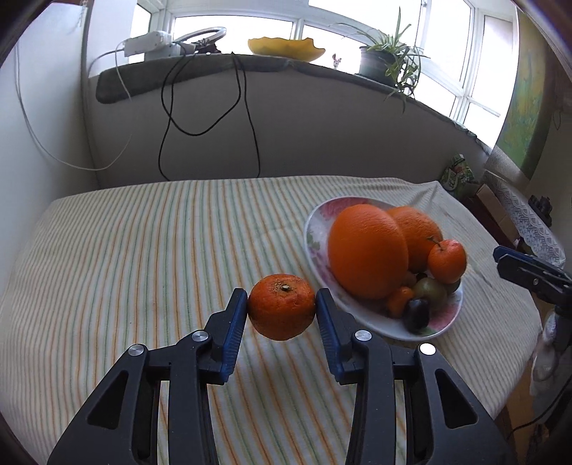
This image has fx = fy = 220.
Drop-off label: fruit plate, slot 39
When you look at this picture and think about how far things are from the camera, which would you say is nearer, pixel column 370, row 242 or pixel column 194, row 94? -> pixel column 370, row 242
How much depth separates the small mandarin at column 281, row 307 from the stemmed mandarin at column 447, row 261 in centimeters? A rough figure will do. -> 3
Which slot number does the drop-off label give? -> Slot 39
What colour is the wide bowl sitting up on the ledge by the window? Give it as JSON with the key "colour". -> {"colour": "yellow"}
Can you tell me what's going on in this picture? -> A black gripper holds a small orange fruit above a table with a striped cloth, next to a plate of assorted fruit and in front of a curved wall with windows.
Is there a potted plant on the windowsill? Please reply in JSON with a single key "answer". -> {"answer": "yes"}
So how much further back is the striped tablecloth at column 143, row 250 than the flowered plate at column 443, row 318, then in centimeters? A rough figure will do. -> 5
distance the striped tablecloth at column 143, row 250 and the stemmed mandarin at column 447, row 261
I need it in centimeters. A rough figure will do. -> 27
